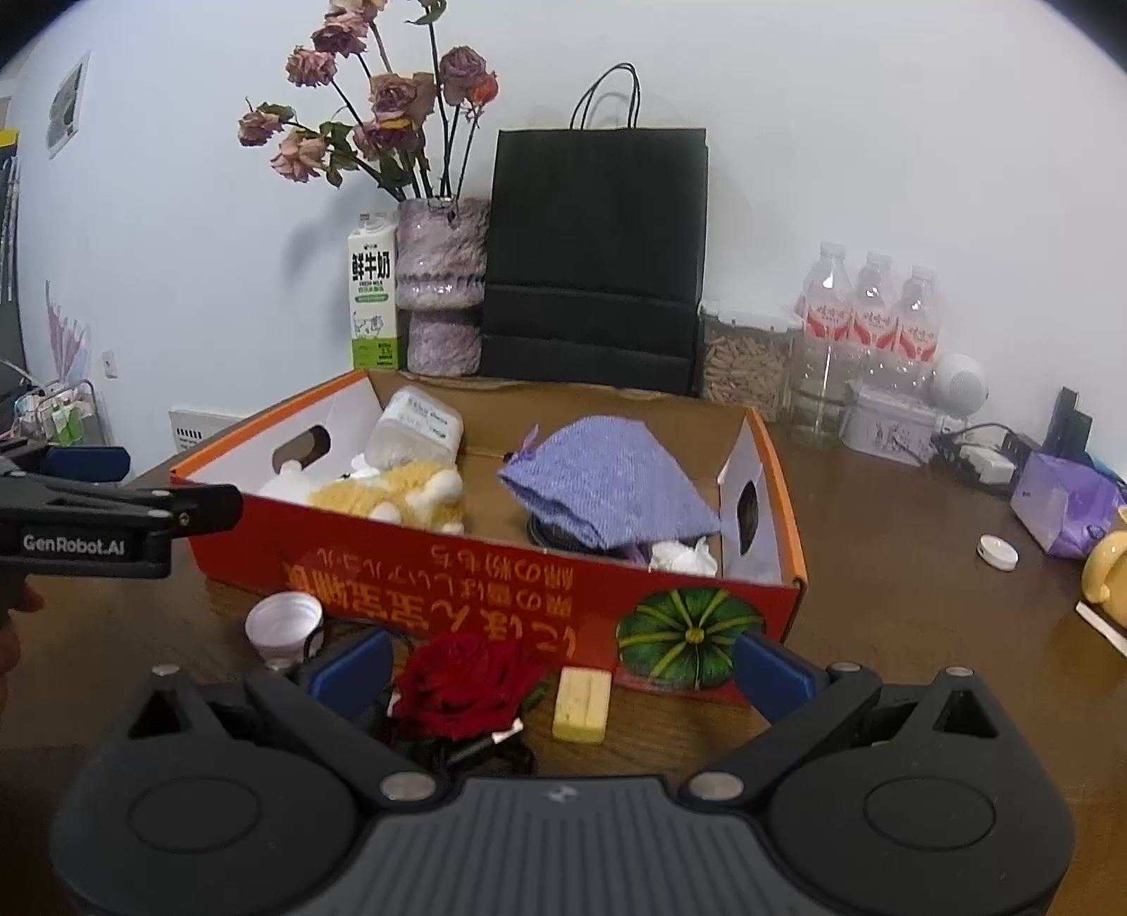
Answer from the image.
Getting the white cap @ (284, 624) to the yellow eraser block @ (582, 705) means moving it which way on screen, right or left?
Right
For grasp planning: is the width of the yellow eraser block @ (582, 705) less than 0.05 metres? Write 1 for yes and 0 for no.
1
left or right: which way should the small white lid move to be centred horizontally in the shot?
Left
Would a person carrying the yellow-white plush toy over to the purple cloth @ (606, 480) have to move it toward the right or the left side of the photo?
Right
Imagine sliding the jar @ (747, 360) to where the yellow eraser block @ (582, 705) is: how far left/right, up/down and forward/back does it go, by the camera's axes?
0.201 metres left / 0.251 metres down / 0.348 metres back
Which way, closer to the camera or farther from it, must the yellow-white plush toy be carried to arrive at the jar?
Farther
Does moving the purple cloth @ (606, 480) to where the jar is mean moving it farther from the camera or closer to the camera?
Farther
